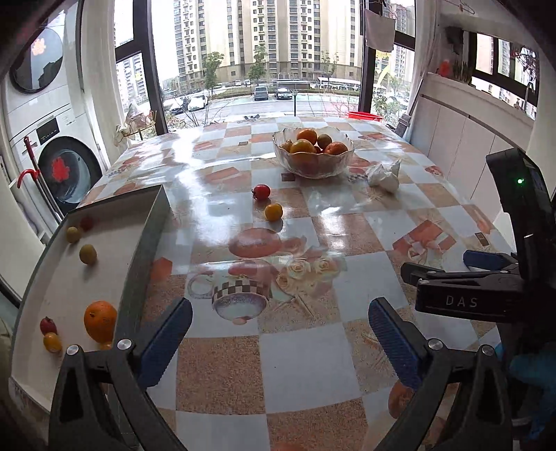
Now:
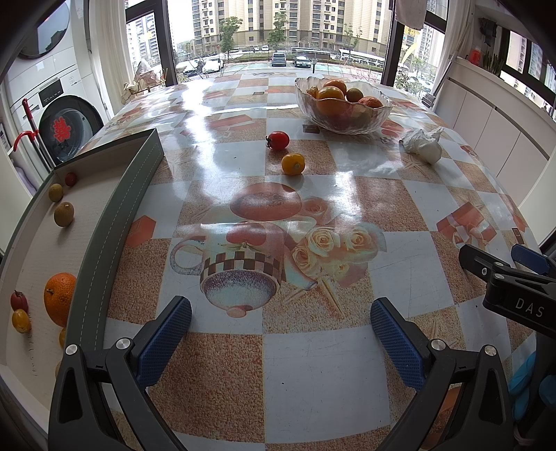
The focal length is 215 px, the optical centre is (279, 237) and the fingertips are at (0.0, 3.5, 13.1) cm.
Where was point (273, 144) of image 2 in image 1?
[258, 196]
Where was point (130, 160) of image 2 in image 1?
[144, 211]
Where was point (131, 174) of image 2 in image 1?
[148, 224]
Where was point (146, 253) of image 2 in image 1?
[168, 285]
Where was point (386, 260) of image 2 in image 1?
[347, 276]
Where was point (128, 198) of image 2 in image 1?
[148, 243]
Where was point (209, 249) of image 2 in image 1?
[216, 280]
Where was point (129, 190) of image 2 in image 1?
[148, 237]
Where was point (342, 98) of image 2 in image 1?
[311, 149]
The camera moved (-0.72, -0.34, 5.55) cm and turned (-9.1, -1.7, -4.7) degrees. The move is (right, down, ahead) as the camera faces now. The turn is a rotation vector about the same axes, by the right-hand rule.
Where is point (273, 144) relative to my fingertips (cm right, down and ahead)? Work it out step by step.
In image 1: (258, 196)
Lens distortion: too large to triangulate
Estimated depth ≈ 19.3 cm
Right of the camera ≈ -0.6 cm
Down from the camera ≈ -8.9 cm
From the fingertips = (right, down, depth) − fingertips = (-0.6, -8.9, 19.3) − (0.0, 3.5, 13.1) = (-0.6, -12.4, 6.2) cm
Between the fingers? no
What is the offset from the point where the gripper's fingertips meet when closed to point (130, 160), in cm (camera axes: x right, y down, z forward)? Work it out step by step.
In image 1: (144, 211)
Lens distortion: too large to triangulate
Estimated depth ≈ 19.6 cm
Right of the camera ≈ -17.6 cm
Down from the camera ≈ -9.1 cm
From the fingertips = (right, down, depth) − fingertips = (-17.6, -9.1, 19.6) − (0.0, 3.5, 13.1) = (-17.6, -12.6, 6.5) cm
Between the fingers? no
